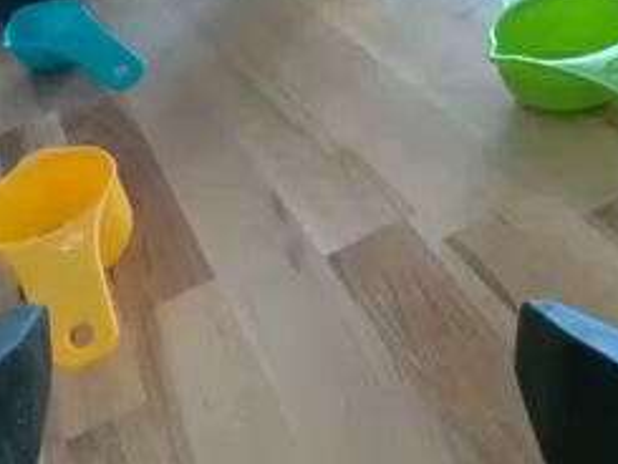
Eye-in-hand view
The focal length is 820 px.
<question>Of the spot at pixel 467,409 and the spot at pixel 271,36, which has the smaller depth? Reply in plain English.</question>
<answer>The spot at pixel 467,409 is in front.</answer>
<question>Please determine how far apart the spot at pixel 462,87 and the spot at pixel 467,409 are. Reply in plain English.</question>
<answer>About 194 millimeters.</answer>
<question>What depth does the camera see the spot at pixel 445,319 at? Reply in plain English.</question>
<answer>About 306 millimeters.</answer>
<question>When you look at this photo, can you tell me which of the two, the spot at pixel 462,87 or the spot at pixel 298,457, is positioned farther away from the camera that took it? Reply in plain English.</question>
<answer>I think the spot at pixel 462,87.</answer>
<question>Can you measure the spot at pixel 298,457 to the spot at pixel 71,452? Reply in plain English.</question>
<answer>88 millimeters or so.</answer>
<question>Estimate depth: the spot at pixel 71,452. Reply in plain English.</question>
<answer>That's 302 millimeters.</answer>
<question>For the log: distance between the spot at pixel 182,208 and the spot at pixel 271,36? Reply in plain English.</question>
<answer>approx 167 millimeters</answer>
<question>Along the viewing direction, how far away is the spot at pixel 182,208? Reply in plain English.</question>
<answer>The depth is 402 millimeters.</answer>
